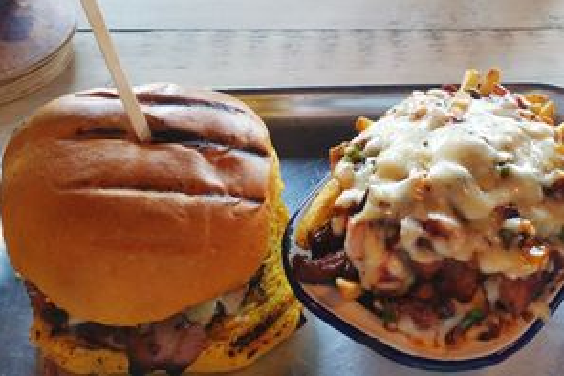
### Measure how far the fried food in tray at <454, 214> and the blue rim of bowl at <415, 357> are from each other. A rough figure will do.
approximately 5 cm

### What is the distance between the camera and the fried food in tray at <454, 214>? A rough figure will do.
approximately 44 cm

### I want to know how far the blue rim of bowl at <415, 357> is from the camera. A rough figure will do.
approximately 43 cm

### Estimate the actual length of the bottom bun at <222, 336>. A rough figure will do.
approximately 10 cm

